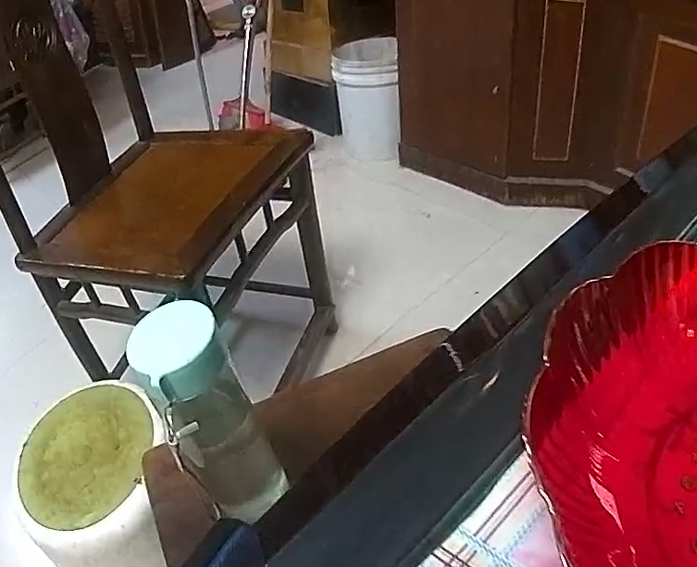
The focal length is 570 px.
Now determine: the white stool at pixel (85, 490) or the wooden chair at pixel (164, 194), which is farther from the camera?
The wooden chair.
Find out if the point at (520, 182) is farther than 890 millimeters from the camera
Yes.
Would the point at (277, 249) be farther from the viewpoint than the point at (72, 499)?
Yes.
